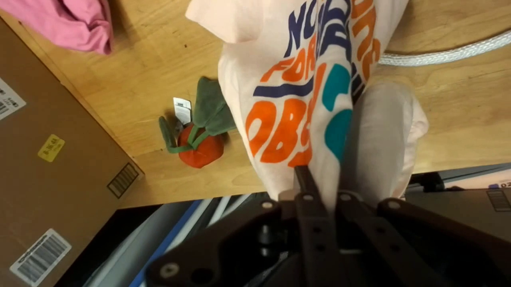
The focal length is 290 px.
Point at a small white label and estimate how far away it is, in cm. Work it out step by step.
Location: (34, 265)
Edge pixels: (30, 247), (52, 269)
Apparent size = sqrt((52 - 30)**2 + (269 - 247)**2) = 31 px
Physical size ~ 4.9 cm
Depth = focal length * physical size / apparent size = 290 * 4.9 / 31 = 45.8 cm
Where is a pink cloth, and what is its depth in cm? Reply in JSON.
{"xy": [72, 21], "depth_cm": 39.2}
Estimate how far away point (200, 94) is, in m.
0.460
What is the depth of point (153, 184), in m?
0.691
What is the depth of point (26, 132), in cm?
49.2
